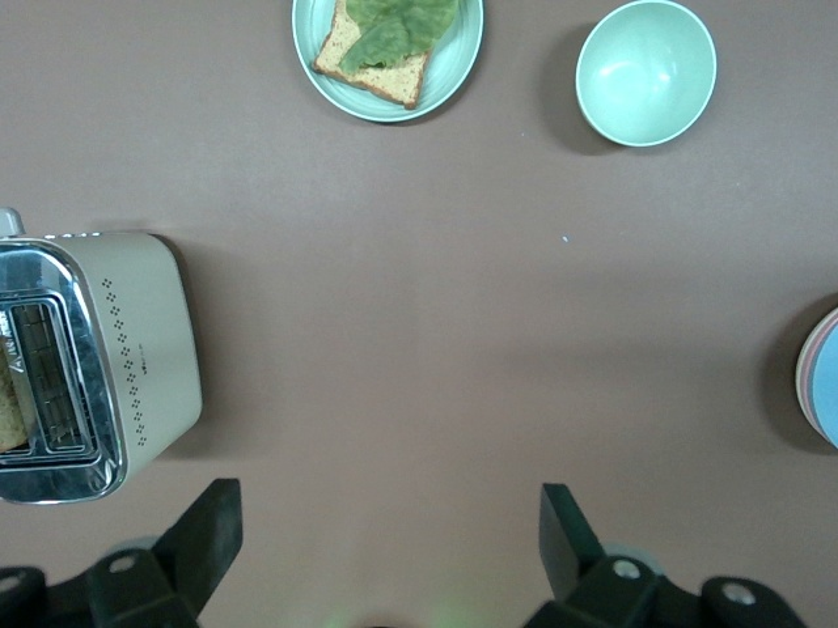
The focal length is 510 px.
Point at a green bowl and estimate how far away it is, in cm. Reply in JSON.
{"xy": [647, 59], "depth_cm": 52.9}
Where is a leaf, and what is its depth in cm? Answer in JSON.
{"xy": [400, 29], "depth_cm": 51.2}
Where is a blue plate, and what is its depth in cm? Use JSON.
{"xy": [455, 52], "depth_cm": 53.8}
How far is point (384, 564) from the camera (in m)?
0.677
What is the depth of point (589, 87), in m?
0.531
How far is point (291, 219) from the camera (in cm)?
59.2
